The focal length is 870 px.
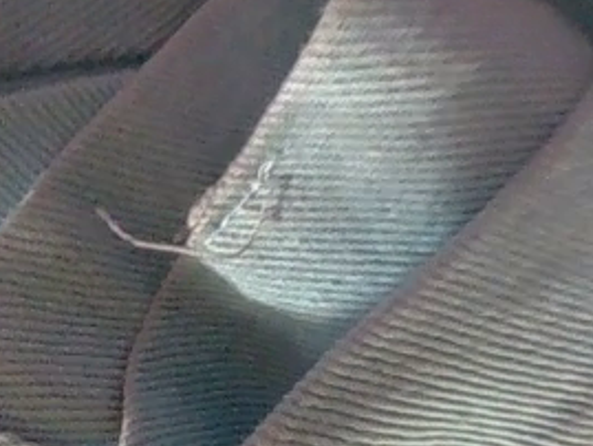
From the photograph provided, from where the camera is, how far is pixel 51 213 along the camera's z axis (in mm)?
125

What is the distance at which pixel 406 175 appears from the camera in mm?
120

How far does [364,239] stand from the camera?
0.402ft

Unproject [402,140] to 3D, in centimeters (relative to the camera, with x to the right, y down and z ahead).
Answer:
(1.5, -1.1, 11.9)

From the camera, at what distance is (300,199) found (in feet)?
0.400

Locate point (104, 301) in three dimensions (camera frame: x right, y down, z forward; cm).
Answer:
(-2.7, 1.1, 12.7)

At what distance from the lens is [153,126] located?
13.1 cm

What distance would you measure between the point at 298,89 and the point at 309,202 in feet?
0.050

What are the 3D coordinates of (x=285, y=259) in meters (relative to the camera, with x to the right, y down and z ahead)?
(-0.001, 0.005, 0.124)

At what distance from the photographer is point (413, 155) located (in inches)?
4.69

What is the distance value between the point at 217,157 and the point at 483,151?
0.039 m

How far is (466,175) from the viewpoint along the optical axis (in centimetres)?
12.0

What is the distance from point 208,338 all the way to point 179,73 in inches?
1.54

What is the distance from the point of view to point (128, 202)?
128 mm

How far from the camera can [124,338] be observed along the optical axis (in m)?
0.127
